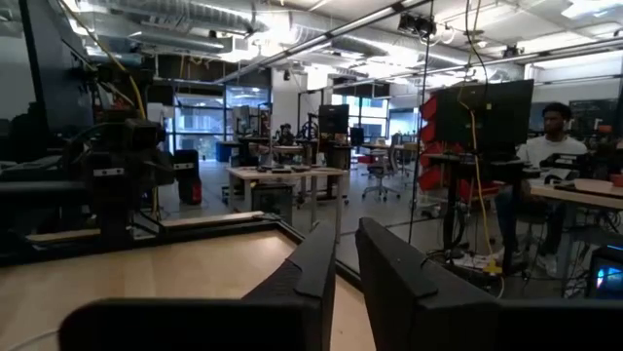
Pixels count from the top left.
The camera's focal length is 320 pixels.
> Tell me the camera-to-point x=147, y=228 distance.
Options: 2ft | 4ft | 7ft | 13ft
2ft
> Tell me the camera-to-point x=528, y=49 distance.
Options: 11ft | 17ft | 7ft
17ft
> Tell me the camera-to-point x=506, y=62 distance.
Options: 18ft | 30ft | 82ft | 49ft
18ft
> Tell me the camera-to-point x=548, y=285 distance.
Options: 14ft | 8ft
8ft
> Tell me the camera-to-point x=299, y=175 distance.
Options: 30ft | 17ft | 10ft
10ft
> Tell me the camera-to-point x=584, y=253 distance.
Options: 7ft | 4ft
7ft
